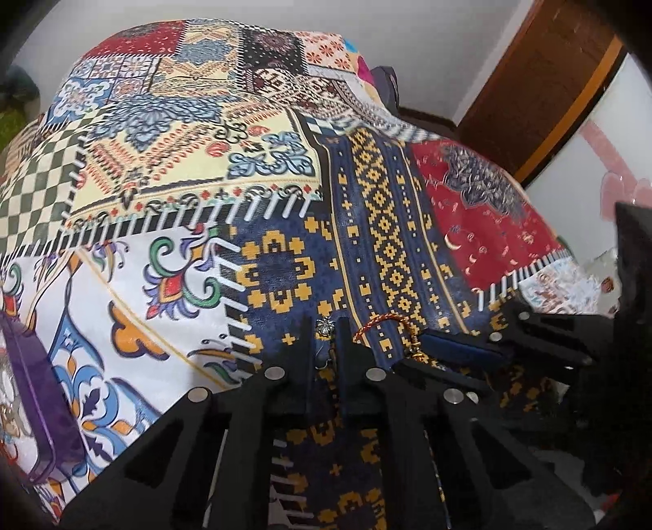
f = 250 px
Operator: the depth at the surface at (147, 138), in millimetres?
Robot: 117 mm.
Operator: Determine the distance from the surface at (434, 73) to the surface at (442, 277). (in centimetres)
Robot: 183.5 cm.
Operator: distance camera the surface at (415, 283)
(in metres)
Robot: 0.157 m.
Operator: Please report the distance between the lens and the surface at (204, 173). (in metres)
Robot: 0.119 m.
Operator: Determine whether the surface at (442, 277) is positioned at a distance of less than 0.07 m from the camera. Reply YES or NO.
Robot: NO.
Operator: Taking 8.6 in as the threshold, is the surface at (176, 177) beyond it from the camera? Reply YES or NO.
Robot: NO.
